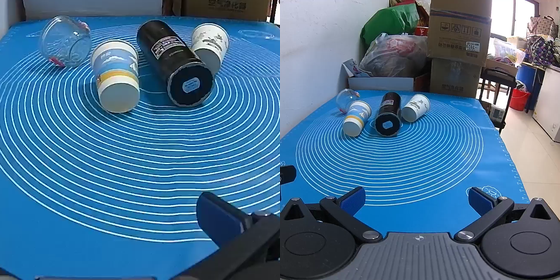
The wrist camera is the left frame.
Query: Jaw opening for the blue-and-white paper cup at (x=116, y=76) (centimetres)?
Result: Around 5.4 centimetres
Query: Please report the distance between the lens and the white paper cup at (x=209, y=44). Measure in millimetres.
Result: Around 451 millimetres
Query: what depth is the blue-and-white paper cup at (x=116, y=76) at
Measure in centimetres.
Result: Around 38.1 centimetres
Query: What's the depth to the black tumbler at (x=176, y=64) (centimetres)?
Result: Around 38.4 centimetres
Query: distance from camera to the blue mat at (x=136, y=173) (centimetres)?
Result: Around 31.5 centimetres
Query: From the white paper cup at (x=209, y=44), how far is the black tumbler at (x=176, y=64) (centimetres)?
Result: Around 10.9 centimetres
